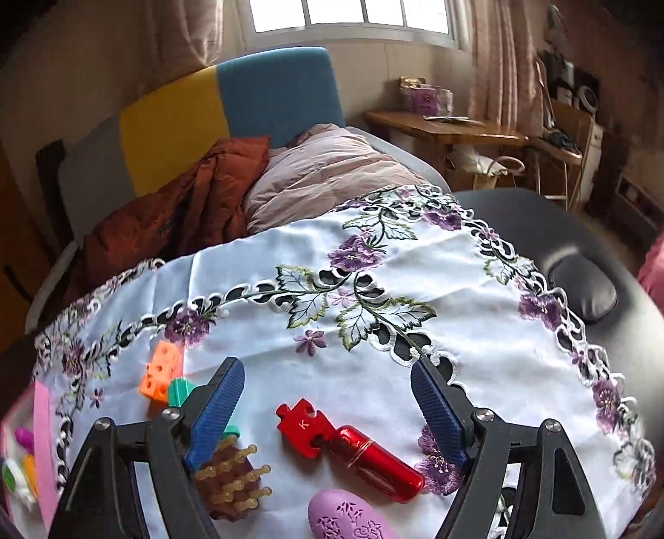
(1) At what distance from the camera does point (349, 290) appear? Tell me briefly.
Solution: Point (349, 290) sits about 0.266 metres away.
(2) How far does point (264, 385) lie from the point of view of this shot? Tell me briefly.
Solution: Depth: 0.197 metres.
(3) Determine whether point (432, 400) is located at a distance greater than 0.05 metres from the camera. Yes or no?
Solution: Yes.
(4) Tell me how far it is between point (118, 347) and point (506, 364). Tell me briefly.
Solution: My estimate is 0.418 metres.
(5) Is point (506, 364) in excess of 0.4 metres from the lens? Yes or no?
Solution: No.
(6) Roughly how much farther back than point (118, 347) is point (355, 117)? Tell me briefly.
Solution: 0.793 metres more distance.
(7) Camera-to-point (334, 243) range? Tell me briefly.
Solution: Point (334, 243) sits about 0.326 metres away.
